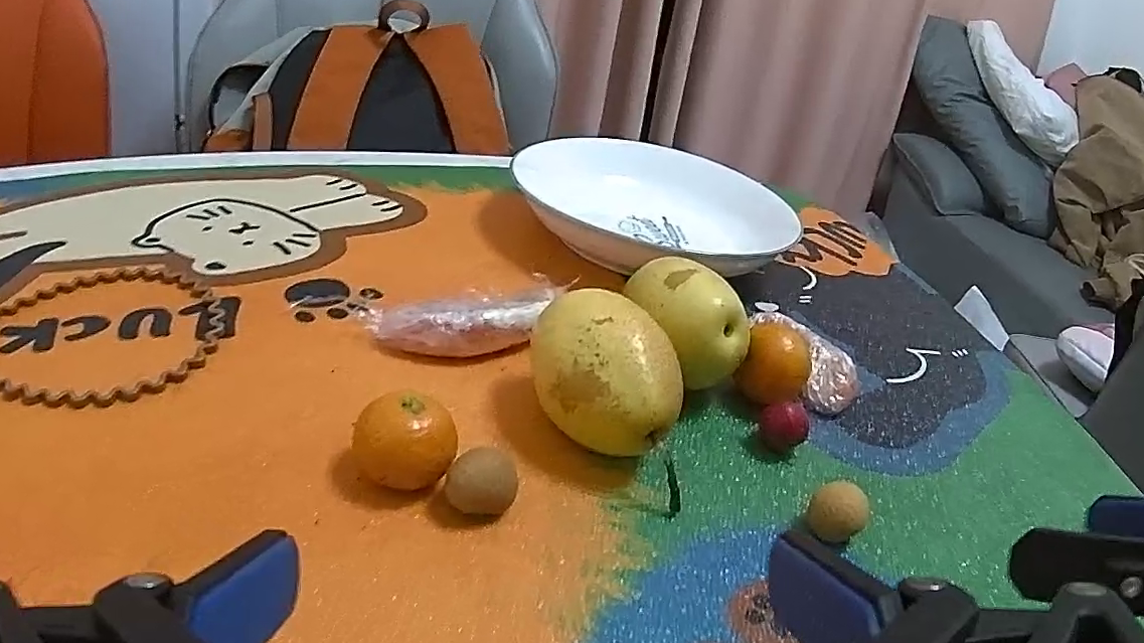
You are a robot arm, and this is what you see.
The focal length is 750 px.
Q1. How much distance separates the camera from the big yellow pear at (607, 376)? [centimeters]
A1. roughly 29.2 cm

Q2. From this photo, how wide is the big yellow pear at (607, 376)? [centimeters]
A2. roughly 7.3 cm

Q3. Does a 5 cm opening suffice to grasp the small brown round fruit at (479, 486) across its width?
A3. yes

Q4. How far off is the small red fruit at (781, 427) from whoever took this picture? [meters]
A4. roughly 0.329 m

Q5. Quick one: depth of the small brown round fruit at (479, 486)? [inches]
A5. roughly 10.7 in

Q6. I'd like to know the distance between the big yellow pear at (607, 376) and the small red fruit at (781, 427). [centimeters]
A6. roughly 9.6 cm

